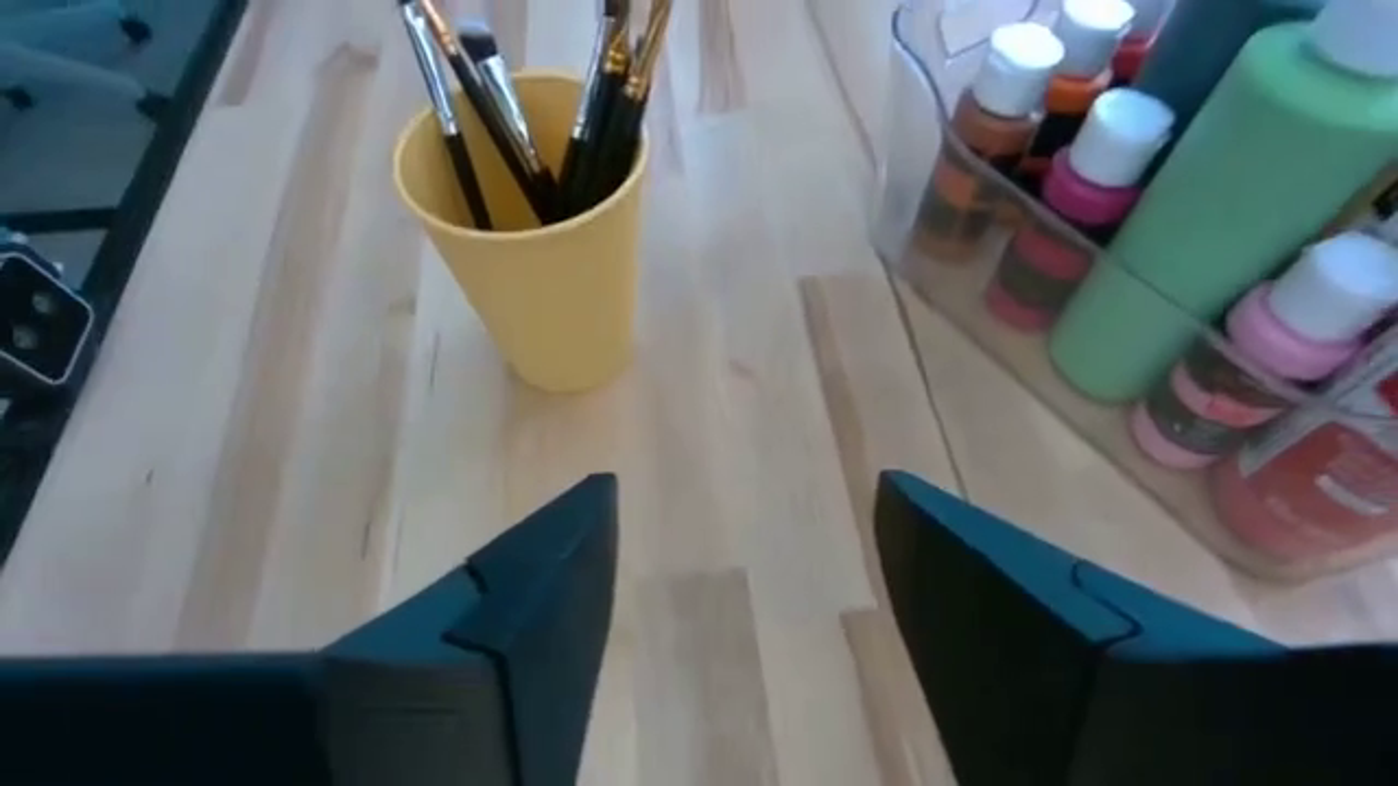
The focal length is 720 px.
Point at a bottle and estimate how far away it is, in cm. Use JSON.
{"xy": [1289, 143], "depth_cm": 19.3}
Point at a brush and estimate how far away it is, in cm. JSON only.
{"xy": [448, 123], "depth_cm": 24.0}
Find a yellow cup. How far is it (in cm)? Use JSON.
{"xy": [547, 276], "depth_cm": 22.7}
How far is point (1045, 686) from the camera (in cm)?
6.8
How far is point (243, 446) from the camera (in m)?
0.290
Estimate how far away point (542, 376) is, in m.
0.291
